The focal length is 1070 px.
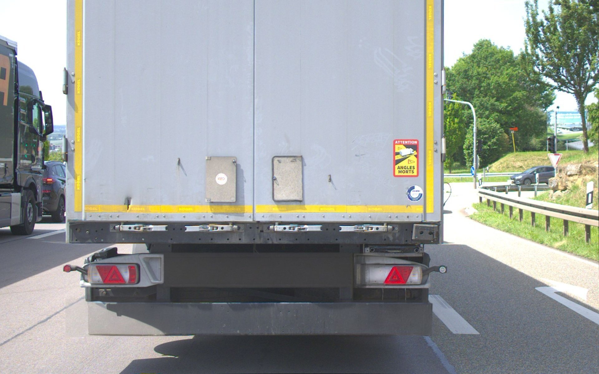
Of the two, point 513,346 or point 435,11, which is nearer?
point 435,11

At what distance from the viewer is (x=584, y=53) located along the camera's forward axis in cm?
3447

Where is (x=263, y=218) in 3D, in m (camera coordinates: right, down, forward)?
(-0.23, 0.23, 7.07)

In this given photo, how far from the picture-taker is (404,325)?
7.17 meters

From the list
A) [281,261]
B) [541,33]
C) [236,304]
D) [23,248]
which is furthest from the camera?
[541,33]

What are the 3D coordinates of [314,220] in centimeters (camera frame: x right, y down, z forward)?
(11, 24, 706)

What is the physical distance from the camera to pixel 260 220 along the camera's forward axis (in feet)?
23.4

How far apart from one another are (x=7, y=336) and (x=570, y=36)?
2810 centimetres

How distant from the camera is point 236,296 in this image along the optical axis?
7.95 m

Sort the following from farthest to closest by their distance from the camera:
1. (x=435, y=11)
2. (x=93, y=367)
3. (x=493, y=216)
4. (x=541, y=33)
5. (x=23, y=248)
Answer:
(x=541, y=33) → (x=493, y=216) → (x=23, y=248) → (x=93, y=367) → (x=435, y=11)

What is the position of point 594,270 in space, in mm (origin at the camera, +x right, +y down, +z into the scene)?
(4583, 1349, 16495)

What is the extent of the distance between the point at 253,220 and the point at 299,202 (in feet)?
1.30

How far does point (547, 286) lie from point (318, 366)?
22.0 ft

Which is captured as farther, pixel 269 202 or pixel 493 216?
pixel 493 216

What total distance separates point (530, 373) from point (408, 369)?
0.97 m

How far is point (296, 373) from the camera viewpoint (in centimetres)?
787

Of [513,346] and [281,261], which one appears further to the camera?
[281,261]

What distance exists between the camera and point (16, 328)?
9916 millimetres

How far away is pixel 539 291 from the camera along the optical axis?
13443 mm

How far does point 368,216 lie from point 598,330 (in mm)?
4215

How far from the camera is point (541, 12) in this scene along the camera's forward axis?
114 ft

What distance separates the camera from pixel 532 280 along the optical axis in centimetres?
1489

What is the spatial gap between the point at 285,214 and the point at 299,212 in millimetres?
100
